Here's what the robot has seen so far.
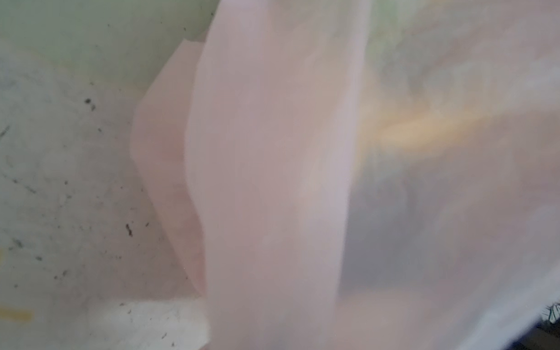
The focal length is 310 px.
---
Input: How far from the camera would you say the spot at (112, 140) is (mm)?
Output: 112
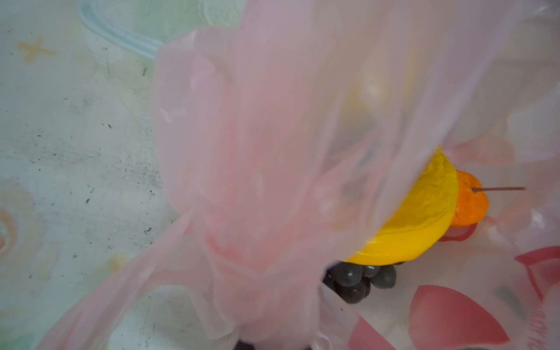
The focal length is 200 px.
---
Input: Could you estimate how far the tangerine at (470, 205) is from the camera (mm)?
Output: 171
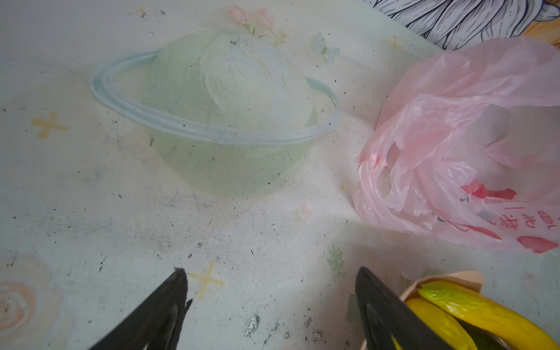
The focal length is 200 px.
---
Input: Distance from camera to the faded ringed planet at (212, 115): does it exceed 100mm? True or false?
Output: True.
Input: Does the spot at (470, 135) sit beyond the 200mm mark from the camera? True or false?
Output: True.
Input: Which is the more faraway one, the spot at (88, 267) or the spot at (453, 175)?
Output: spot at (453, 175)
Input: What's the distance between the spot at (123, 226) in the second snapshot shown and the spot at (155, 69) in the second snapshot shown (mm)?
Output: 126
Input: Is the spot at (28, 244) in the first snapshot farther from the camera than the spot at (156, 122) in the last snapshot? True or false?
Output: False.
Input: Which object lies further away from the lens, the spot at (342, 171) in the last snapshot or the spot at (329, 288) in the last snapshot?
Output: spot at (342, 171) in the last snapshot
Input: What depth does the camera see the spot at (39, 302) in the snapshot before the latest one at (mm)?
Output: 129
